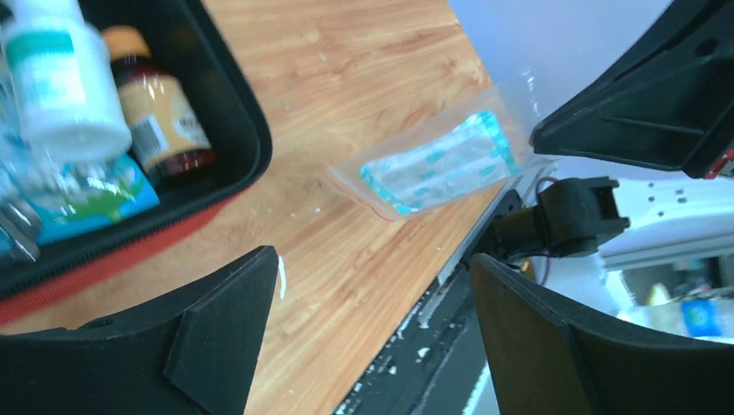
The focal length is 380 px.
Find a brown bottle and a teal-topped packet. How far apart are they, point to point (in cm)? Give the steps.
Brown bottle: pixel (171, 146), depth ≈ 22.3 cm
Teal-topped packet: pixel (421, 177), depth ≈ 22.2 cm
Gap in the image plane ≈ 15.1 cm
Depth gap = 22.3 - 22.2 = 0.1 cm
Distance = √(gap in the image plane² + depth gap²) = √(15.1² + 0.1²) = 15.1 cm
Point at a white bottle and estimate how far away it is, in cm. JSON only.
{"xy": [74, 130], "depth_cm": 18.2}
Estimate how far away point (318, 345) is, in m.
0.303
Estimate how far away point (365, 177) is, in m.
0.229
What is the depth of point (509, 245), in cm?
49.0
